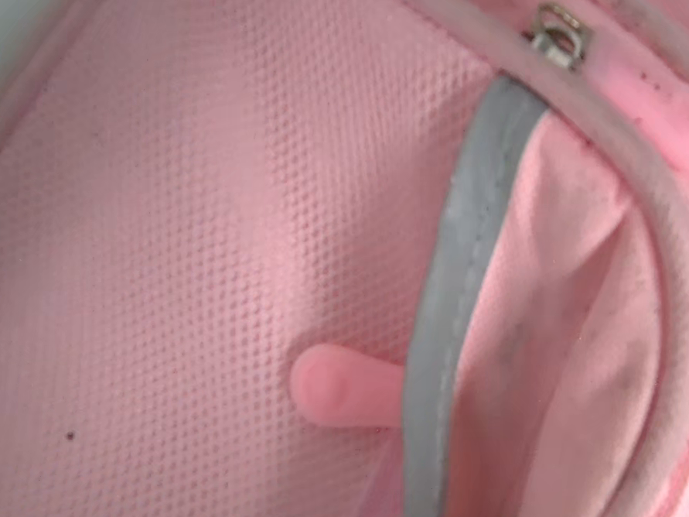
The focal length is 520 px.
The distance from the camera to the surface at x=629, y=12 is 0.083 metres.
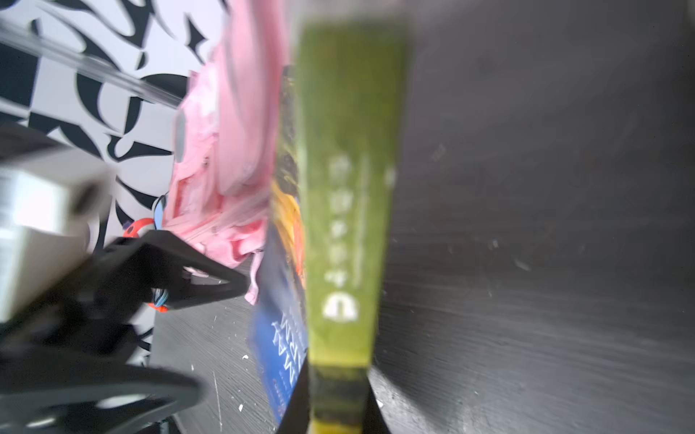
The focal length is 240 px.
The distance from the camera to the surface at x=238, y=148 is 0.282 metres.
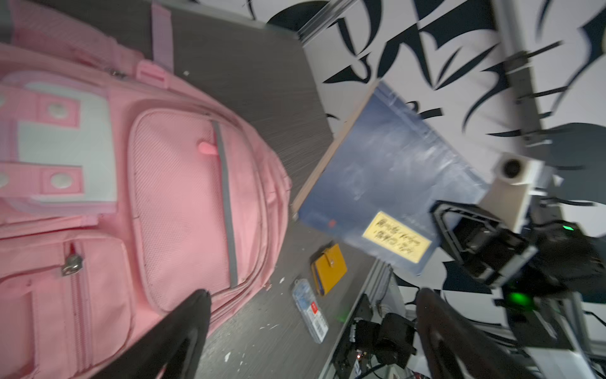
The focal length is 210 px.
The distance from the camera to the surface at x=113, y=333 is 0.190 metres.
